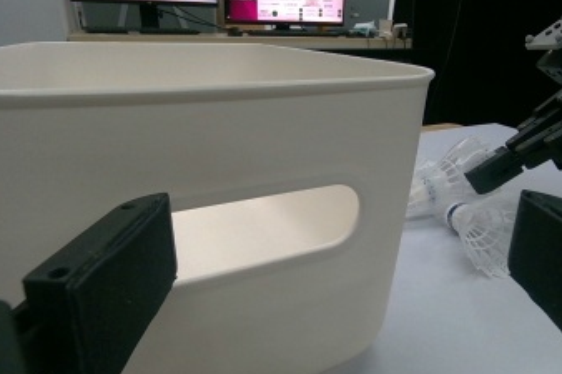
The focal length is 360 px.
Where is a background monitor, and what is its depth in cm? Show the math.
Position in the image: (281, 5)
Endpoints: (225, 6), (343, 6)
Size in the image = 343 - 225 = 118 px
Physical size ≈ 58.8 cm
Distance from the camera = focal length * physical size / size in the image = 360 * 58.8 / 118 = 179.4 cm
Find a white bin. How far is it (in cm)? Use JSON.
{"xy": [95, 123], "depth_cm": 9.1}
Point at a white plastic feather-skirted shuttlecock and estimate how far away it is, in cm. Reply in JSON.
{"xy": [483, 218], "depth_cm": 29.3}
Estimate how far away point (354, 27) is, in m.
1.92
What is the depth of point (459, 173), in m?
0.32
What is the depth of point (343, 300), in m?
0.16
